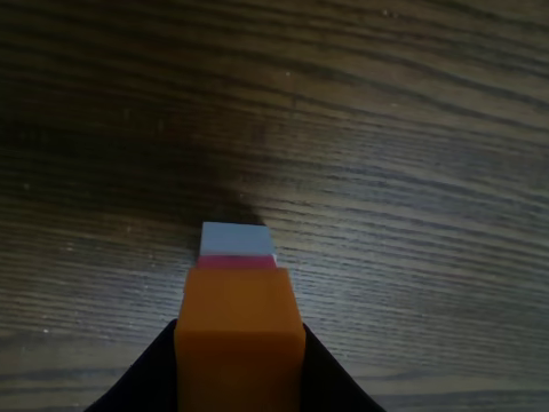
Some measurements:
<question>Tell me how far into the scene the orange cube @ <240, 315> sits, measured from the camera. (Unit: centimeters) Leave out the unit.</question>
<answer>8.2</answer>
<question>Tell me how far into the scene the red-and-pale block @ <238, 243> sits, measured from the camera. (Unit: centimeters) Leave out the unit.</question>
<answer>13.0</answer>
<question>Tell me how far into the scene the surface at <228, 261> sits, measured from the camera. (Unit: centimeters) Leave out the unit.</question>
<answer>11.5</answer>
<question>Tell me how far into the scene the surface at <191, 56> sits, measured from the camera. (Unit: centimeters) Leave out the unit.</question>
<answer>12.7</answer>
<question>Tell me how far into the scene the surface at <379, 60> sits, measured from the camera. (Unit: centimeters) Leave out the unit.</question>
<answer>13.8</answer>
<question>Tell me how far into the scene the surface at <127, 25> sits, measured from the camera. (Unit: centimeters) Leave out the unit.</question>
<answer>12.1</answer>
